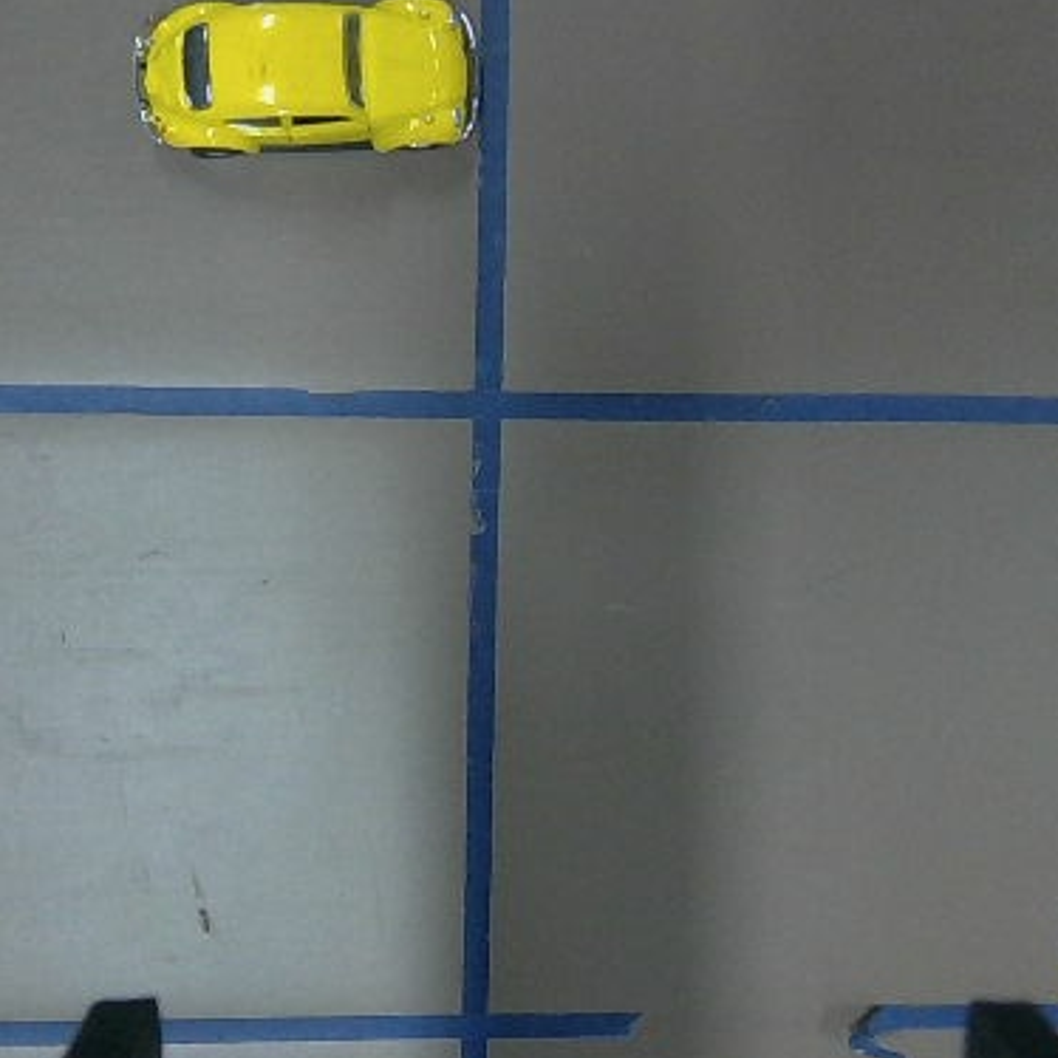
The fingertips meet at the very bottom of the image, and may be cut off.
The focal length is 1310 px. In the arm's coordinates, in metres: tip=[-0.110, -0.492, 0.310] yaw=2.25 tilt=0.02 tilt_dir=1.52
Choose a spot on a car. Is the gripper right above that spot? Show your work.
Car: at (253, 77)
Where the gripper would land: (481, 609)
Error right in the picture ≈ -0.071 m
Error up in the picture ≈ 0.179 m
Picture right, in the arm's axes = (cos(yaw), sin(yaw)) = (cos(2.25), sin(2.25)) = (-0.628, 0.778)
Picture up, in the arm's axes = (-sin(yaw), cos(yaw)) = (-0.778, -0.628)
Move = error right * picture right + error up * picture up = -0.071 * (-0.628, 0.778) + 0.179 * (-0.778, -0.628) = (-0.095, -0.168) m
Goal = tip + move = (-0.110, -0.492) + (-0.095, -0.168) = (-0.205, -0.660) m
Distance to move = sqrt((-0.095)^2 + (-0.168)^2) = 0.193 m
Lined up (within 0.02 m)? 0.193 >= 0.02, so no
